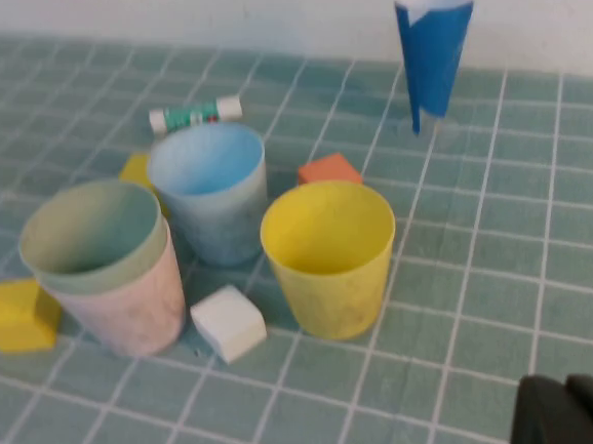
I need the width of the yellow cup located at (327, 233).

~76 millimeters

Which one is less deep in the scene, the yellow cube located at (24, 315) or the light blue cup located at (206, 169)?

the yellow cube

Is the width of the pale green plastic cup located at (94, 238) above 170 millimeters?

no

